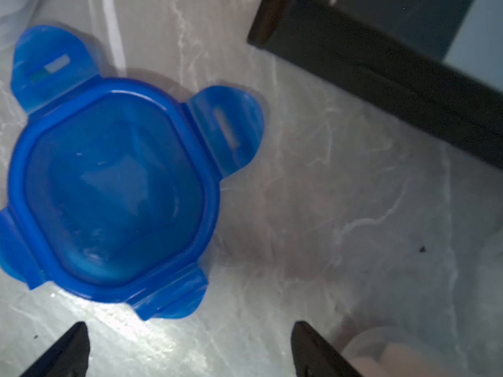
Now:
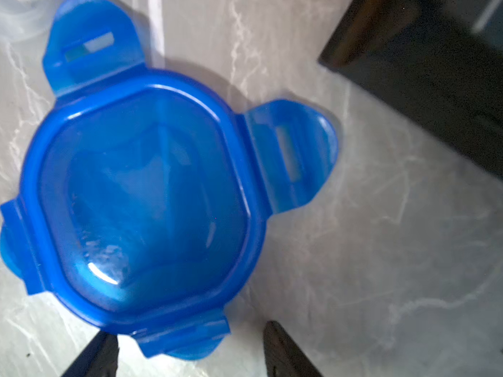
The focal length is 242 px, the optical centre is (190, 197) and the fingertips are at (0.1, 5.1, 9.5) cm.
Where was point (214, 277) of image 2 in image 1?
[185, 238]
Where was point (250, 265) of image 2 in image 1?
[212, 222]
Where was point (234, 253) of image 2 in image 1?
[198, 215]
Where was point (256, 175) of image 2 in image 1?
[204, 149]
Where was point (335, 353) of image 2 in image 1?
[298, 278]
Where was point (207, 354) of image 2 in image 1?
[195, 307]
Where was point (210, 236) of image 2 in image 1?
[176, 205]
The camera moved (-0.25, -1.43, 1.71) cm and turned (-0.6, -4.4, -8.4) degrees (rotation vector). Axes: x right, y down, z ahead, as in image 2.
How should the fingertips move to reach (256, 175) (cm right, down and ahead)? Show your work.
In image 1: (204, 149)
Lens distortion: small, but non-square pixels can throw off triangulation
Depth ≈ 8.1 cm
Right of the camera = (x − centre x) × depth ÷ focal length = (256 − 190) × 8.1 ÷ 242 = 2.2 cm
Down from the camera = (y − centre y) × depth ÷ focal length = (175 − 197) × 8.1 ÷ 242 = -0.7 cm
Offset = (right, down, depth) − fingertips = (2.2, -0.7, 8.1) − (0.1, 5.1, 9.5) = (2.1, -5.8, -1.4) cm
Would closing now pinch that exact spot? no
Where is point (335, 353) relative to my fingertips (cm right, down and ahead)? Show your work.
In image 1: (298, 278)
Lens distortion: small
With the camera's turn undone = (298, 278) rotated by (0.6, 4.4, 8.4) degrees = (307, 295)
Parallax in y = 295 − 353 = -58 px
Pixels from centre = 295 − 197 = 98 px
Depth = (focal length × move down − pixels from centre × move ahead) ÷ parallax = (242 × (-1.43) − 98 × 1.71) ÷ (-58) = (-346.06 − 167.58) ÷ (-58) = -513.64 ÷ (-58) = 8.9 cm
Right of the camera ≈ 5.3 cm
Down from the camera ≈ 5.4 cm
Offset = (right, down, depth) − fingertips = (5.3, 5.4, 8.9) − (0.1, 5.1, 9.5) = (5.2, 0.3, -0.6) cm
Would closing now pinch that exact spot? no
